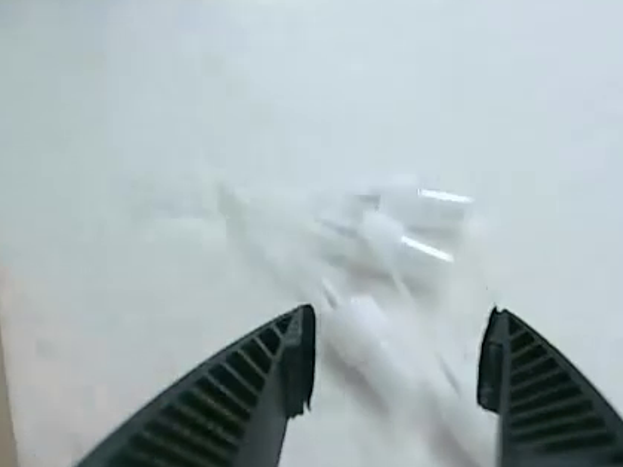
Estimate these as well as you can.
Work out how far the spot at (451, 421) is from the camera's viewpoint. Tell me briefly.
I'd say 24 cm.
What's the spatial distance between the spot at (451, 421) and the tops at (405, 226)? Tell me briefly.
9 cm or so.
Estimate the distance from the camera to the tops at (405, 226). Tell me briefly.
Roughly 30 cm from the viewpoint.
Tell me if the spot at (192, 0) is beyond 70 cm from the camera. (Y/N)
N
